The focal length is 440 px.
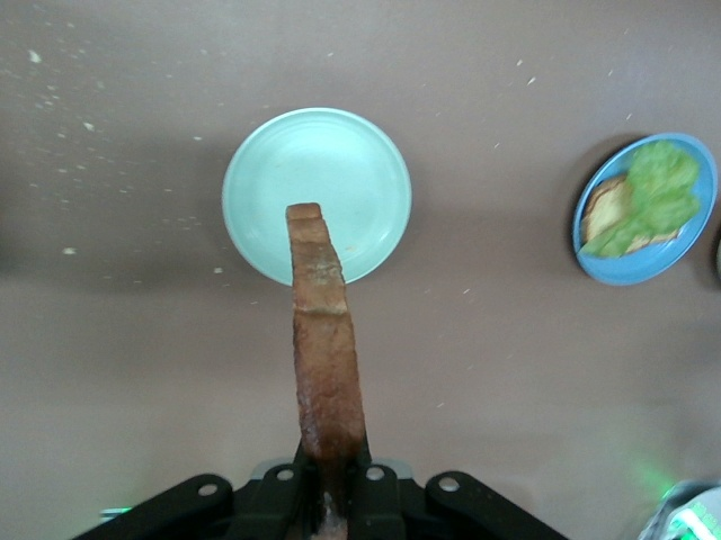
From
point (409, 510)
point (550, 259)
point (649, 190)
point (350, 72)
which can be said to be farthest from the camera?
point (550, 259)

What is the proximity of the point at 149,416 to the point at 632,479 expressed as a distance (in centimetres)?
87.5

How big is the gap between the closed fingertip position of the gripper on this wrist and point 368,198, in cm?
36.1

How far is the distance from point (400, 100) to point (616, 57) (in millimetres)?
254

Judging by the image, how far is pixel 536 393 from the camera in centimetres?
68.7

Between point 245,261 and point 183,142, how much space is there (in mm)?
143

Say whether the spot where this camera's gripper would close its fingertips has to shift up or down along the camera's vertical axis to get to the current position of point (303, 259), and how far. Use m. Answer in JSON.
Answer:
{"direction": "up", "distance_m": 0.067}

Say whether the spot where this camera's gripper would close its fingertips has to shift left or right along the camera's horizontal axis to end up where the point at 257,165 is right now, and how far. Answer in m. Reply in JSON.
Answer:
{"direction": "left", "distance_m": 0.101}

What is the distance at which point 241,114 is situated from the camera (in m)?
0.44

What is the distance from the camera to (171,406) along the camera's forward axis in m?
0.57

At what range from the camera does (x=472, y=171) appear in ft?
1.67

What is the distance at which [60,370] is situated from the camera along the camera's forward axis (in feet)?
1.69

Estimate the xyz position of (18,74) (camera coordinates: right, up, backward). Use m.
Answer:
(-0.308, 0.179, -0.387)

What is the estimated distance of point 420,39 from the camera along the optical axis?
1.442 ft

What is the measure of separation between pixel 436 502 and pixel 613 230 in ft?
1.76

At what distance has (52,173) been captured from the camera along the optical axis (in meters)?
0.42

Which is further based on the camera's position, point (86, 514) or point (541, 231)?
point (86, 514)

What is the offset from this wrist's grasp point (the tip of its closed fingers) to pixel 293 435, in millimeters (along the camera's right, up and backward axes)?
(-92, -171, -465)

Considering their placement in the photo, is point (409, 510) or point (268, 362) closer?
point (409, 510)

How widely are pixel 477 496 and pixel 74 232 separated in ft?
1.60

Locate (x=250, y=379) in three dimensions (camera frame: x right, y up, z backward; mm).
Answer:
(-150, -138, -574)

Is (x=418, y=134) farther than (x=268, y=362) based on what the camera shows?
No

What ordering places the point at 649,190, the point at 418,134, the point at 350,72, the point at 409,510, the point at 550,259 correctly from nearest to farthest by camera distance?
1. the point at 409,510
2. the point at 350,72
3. the point at 418,134
4. the point at 649,190
5. the point at 550,259

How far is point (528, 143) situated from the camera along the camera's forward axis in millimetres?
509

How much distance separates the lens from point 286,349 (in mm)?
565

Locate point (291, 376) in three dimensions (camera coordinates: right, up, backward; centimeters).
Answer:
(-9.8, -13.6, -58.4)

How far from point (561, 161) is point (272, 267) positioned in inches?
14.52
